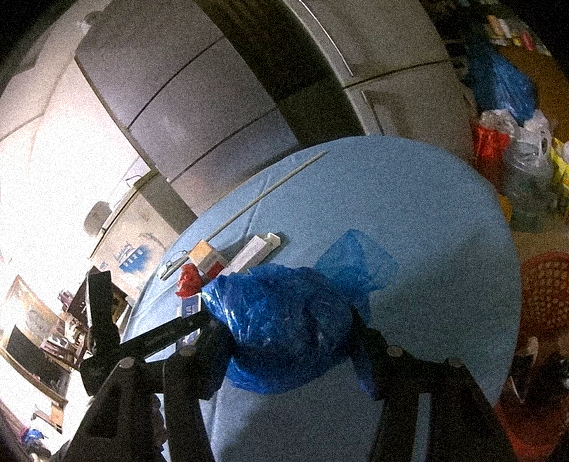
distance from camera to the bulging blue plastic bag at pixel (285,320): 3.4 inches.
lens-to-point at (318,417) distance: 5.4 inches.
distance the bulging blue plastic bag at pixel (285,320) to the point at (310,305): 0.5 inches.
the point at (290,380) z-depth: 3.4 inches.
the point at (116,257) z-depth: 47.1 inches.
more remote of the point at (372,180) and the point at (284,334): The point at (372,180).
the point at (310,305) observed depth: 3.6 inches.
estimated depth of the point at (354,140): 19.4 inches.
